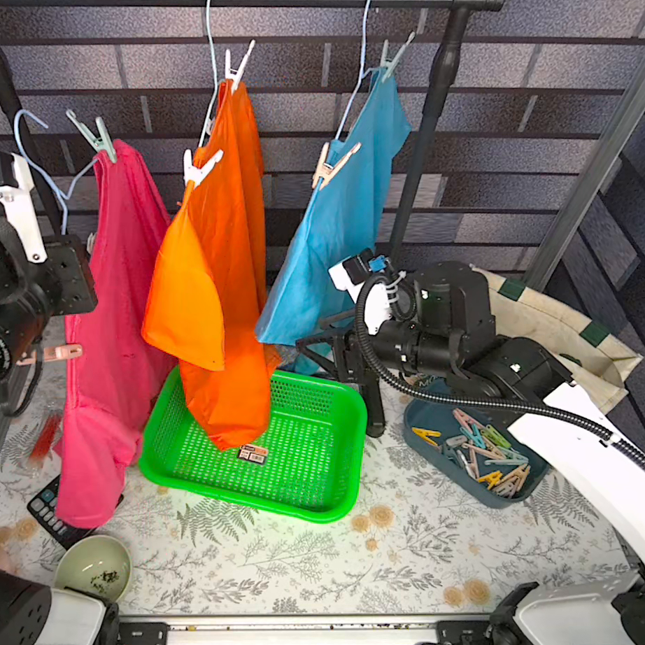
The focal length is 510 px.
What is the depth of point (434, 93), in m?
0.660
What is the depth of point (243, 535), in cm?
86.5
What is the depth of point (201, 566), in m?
0.833
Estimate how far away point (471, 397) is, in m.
0.495
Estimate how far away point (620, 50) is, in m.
0.861
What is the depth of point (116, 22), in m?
0.822
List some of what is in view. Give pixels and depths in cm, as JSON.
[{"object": "beige clothespin", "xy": [327, 170], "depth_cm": 60.3}]
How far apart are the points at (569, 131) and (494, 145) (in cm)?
13.5
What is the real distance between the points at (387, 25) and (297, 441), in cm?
74.1
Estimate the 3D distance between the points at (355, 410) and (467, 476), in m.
0.224
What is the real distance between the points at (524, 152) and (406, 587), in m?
0.840
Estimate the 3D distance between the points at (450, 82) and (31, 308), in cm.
57.4
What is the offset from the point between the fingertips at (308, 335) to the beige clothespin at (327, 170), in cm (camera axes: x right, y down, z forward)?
1.5, -19.6, -6.7
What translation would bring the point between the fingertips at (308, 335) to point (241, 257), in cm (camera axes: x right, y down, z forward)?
-9.5, -12.7, 15.3
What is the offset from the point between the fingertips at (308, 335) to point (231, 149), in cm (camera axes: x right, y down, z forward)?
-10.5, -26.9, 6.3
